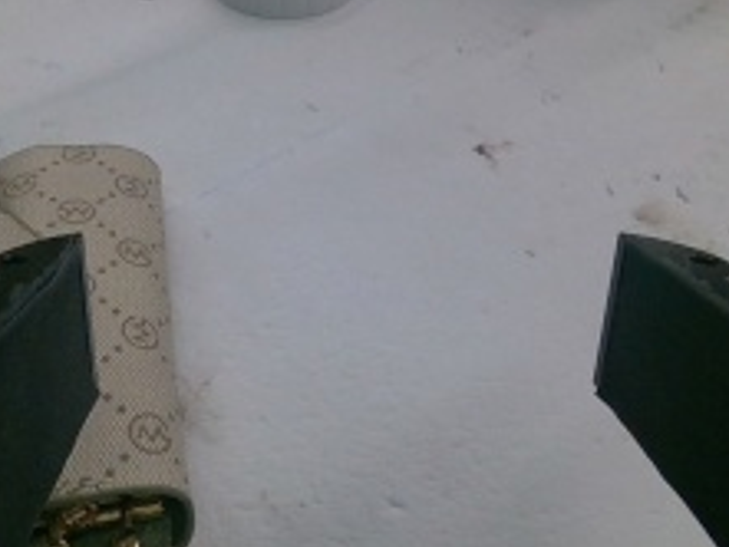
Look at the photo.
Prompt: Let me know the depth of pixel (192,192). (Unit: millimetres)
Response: Its depth is about 210 millimetres.

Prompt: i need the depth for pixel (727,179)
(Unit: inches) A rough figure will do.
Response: Somewhere near 9 inches.

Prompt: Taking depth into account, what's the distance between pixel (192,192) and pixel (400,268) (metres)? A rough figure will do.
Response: ~0.07 metres

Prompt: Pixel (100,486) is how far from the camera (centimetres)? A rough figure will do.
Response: 12 centimetres.

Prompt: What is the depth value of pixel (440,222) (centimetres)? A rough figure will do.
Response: The camera is 21 centimetres from pixel (440,222).

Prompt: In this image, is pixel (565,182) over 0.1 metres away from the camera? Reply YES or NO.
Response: YES

